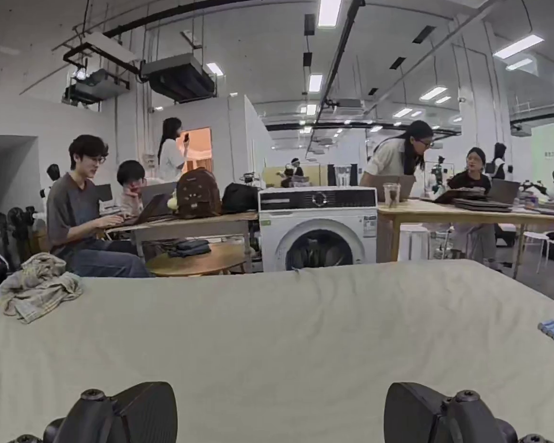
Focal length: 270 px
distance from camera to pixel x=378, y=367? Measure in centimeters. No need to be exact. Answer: 38 centimeters
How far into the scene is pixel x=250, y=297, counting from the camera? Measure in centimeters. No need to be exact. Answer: 73 centimeters
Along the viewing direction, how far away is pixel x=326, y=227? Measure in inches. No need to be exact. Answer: 52 inches
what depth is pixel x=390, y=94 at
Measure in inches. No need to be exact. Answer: 286 inches
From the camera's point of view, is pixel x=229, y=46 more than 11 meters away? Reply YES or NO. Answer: NO
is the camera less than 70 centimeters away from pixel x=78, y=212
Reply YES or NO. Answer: NO
